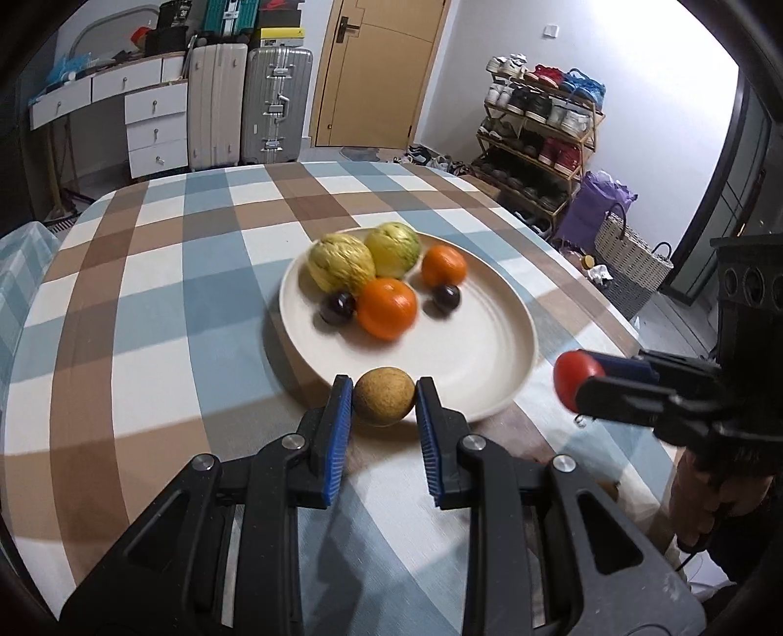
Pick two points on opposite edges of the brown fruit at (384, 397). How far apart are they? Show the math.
Real span ≈ 2.4 cm
Edges: (384, 367), (384, 426)
Span in the image = 426 − 367 = 59 px
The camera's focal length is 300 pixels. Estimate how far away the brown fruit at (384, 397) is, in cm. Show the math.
Distance = focal length × real span / span in the image = 300 × 2.4 / 59 = 12.2 cm
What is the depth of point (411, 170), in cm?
54.4
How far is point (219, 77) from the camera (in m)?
0.989
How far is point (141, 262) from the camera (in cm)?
21.9
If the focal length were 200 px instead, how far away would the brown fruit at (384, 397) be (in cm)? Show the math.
Distance = focal length × real span / span in the image = 200 × 2.4 / 59 = 8.1 cm
